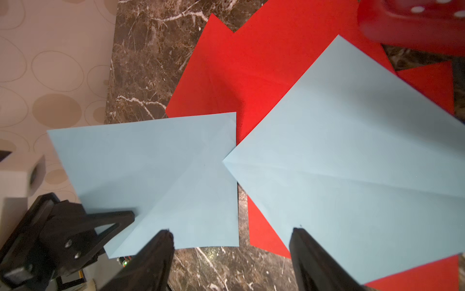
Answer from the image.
How far vertically does the red sheet at (x=220, y=86) sit from the gripper's forward line, in the gripper's own frame?
Up: 5.0cm.
What's the distance to the red sheet at (x=220, y=86) from the camera position?
25.6cm.
Gripper pointing at the blue paper at (x=149, y=168) with under 5cm of offset from its axis?
No.
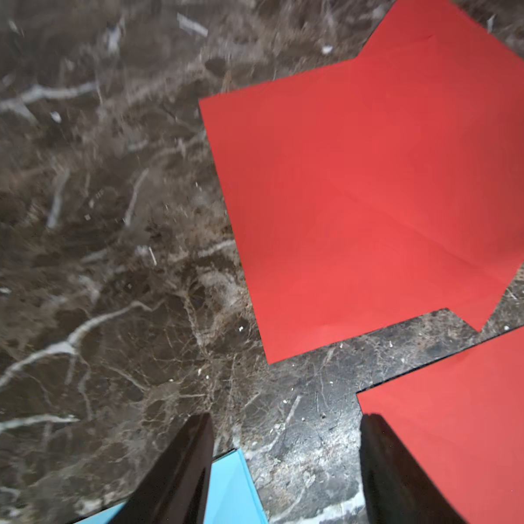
How far vertically does the blue paper at (x=234, y=506) sit from the gripper's forward line, in the gripper's own frame?
Down: 14.3cm.
What's the distance to the blue paper at (x=234, y=506) from the camera position?
20.1cm.
